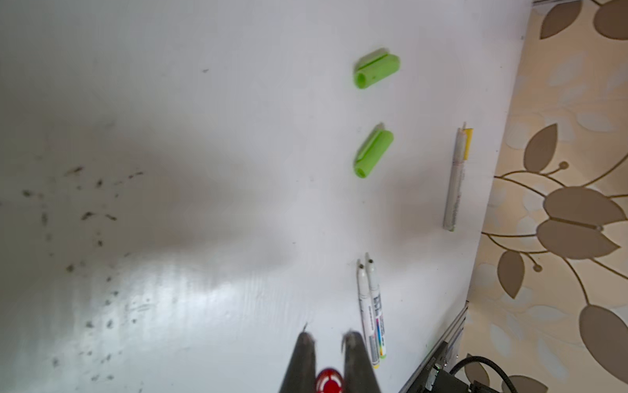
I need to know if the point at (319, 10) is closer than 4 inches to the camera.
No
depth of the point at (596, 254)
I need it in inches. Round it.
Roughly 20 inches
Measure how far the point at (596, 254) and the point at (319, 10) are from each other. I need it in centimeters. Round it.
Roughly 73 centimeters
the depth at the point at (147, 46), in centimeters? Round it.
Roughly 9 centimeters
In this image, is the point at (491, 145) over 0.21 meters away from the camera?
Yes
